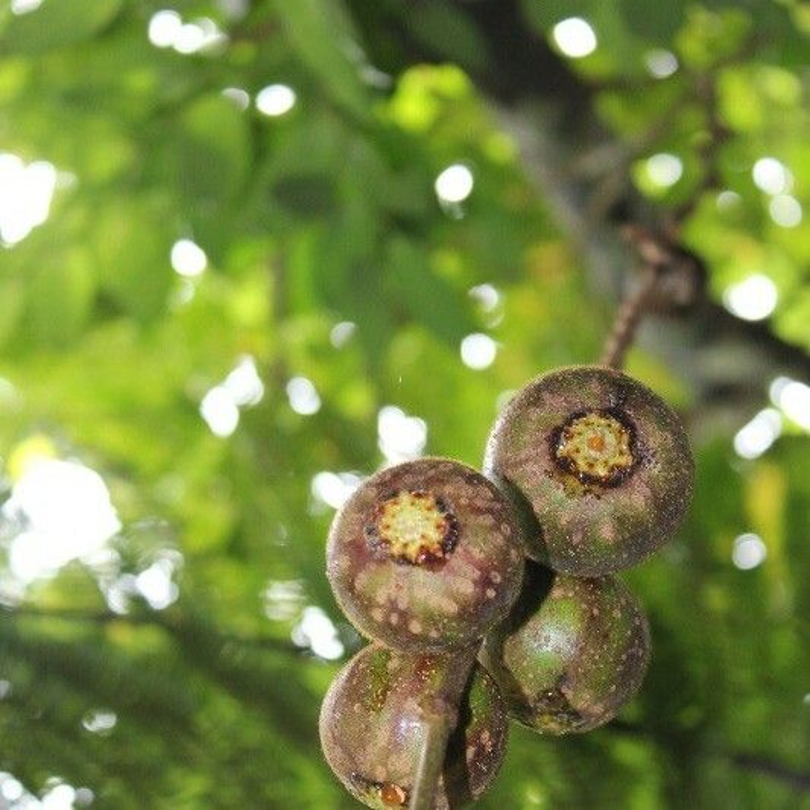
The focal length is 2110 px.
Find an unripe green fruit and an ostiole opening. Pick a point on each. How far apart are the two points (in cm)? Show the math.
Unripe green fruit: at (591, 468), depth ≈ 35.1 cm
Ostiole opening: at (414, 528), depth ≈ 33.2 cm
Gap in the image plane ≈ 3.1 cm
Depth gap = 35.1 − 33.2 = 1.9 cm
Straight-line distance = √(gap in the image plane² + depth gap²) = √(3.1² + 1.9²) = 3.6 cm
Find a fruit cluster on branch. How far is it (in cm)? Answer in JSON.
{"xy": [500, 588], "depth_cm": 33.1}
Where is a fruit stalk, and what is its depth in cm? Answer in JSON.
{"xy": [628, 319], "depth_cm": 41.5}
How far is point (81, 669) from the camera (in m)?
0.449
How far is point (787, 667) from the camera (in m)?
0.499
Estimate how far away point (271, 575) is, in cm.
50.5
